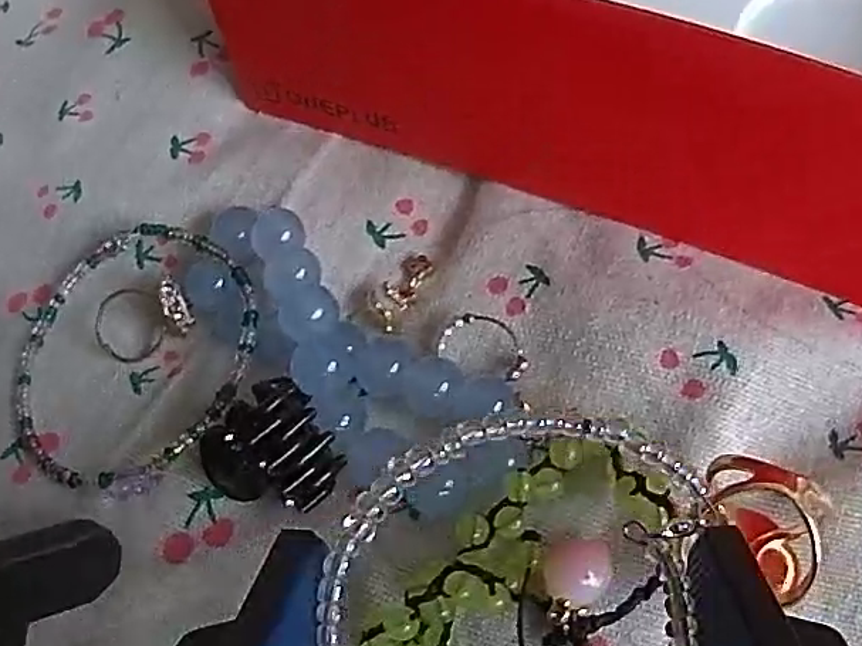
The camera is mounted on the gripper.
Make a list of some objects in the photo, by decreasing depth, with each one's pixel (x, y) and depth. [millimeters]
- blue bead bracelet: [348, 371]; 161 mm
- orange ring: [788, 560]; 137 mm

